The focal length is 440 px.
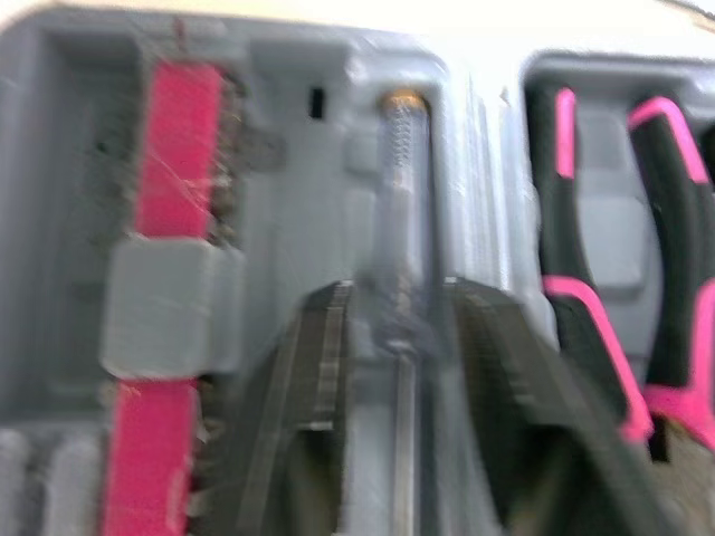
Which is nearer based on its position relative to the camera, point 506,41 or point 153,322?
point 153,322

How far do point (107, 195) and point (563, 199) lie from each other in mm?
117

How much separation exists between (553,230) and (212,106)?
91 mm

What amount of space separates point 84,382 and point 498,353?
92 mm

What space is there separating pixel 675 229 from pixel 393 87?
8.5cm

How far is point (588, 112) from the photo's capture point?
0.419ft

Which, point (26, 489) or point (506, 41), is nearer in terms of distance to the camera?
point (26, 489)

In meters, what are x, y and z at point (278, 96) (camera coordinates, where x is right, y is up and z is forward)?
(-0.022, 0.047, 0.122)

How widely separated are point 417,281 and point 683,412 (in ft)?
0.23

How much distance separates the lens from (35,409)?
96 millimetres

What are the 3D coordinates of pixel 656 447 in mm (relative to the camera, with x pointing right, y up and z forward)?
(73, -43, 105)

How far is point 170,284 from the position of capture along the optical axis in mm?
97

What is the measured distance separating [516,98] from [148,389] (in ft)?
0.37

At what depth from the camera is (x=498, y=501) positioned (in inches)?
2.78

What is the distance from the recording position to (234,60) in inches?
4.38

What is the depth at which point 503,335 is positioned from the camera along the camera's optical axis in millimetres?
71

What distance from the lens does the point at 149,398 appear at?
0.306 feet

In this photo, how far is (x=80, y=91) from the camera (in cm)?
11.1

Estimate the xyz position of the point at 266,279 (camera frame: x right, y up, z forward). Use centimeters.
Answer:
(-2.3, -0.3, 11.2)

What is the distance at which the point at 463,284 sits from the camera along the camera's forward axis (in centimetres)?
9.5
